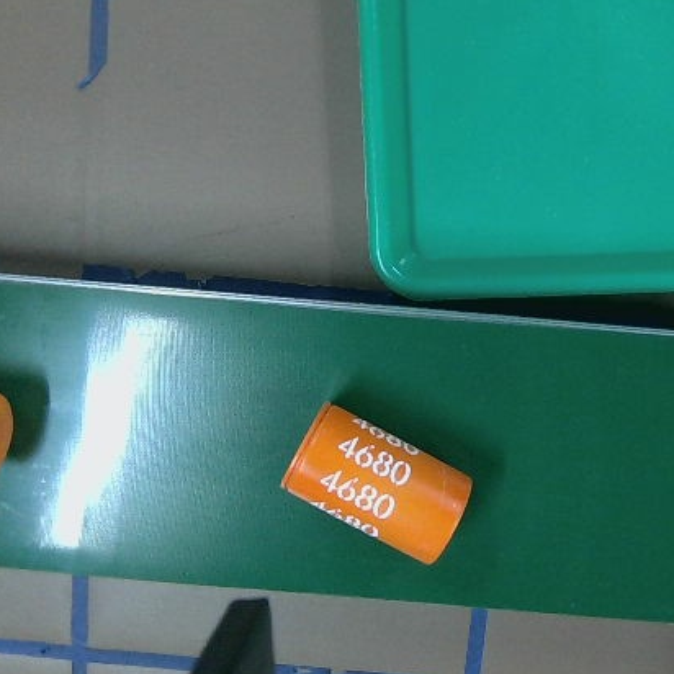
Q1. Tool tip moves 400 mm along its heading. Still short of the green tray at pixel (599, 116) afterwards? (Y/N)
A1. N

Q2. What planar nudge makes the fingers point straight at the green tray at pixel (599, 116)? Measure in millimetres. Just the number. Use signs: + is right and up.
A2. [74, 150]

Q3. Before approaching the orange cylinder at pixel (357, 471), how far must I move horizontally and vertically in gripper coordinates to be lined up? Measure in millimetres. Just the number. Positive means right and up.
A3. [-53, -29]

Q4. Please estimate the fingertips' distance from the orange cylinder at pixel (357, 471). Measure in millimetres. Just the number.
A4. 211

